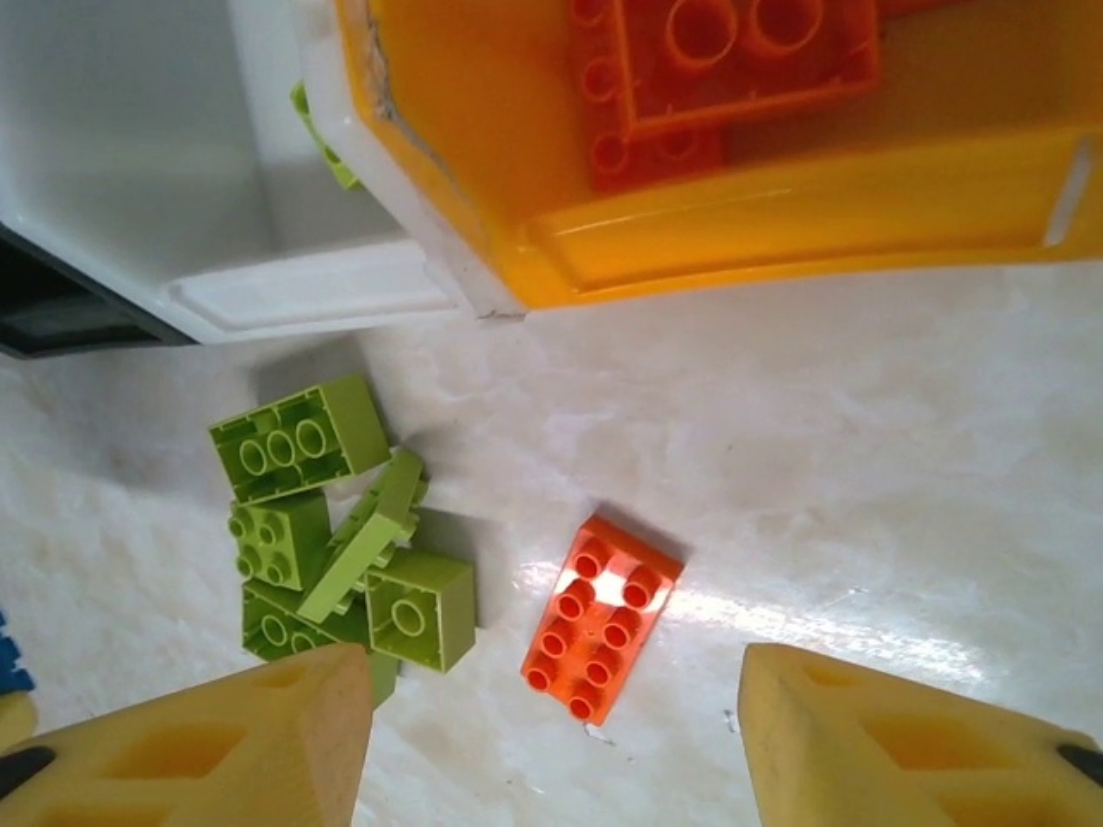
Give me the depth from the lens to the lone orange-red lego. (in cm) 21 cm
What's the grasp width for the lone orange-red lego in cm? 3 cm
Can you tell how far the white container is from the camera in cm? 20 cm
